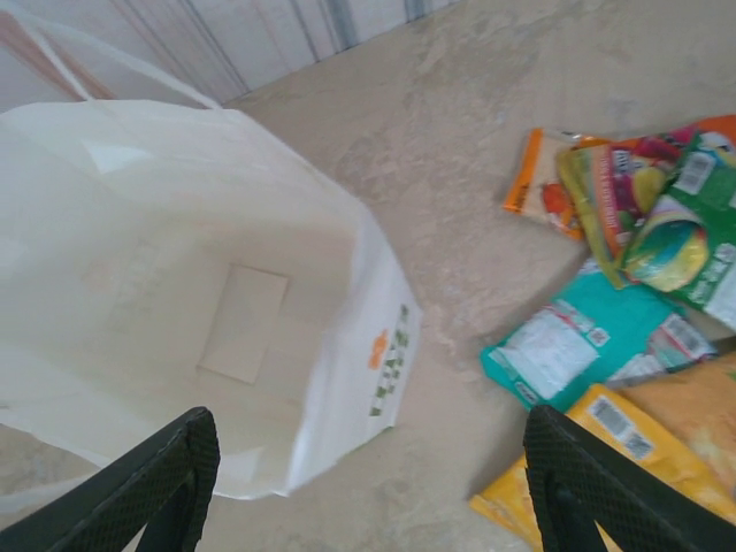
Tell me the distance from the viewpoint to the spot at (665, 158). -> 38.5 cm
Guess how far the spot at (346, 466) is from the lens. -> 40.3 cm
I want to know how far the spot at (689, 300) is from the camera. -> 35.1 cm
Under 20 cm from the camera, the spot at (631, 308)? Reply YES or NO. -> NO
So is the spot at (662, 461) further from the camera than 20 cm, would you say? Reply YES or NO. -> YES
